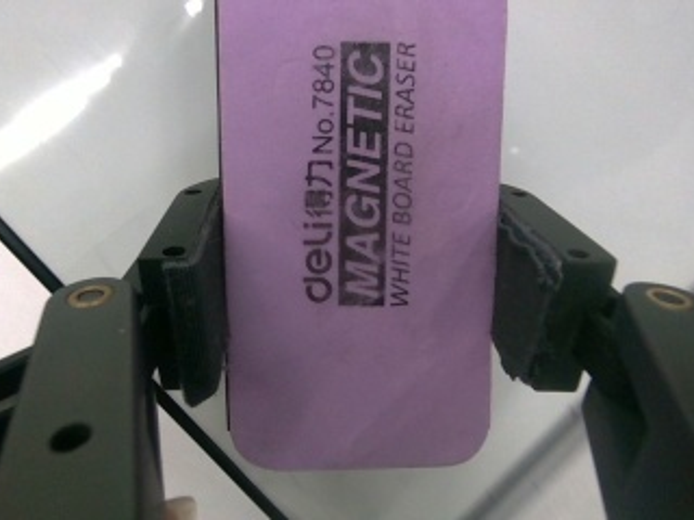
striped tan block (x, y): not visible
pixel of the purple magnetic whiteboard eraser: (361, 217)
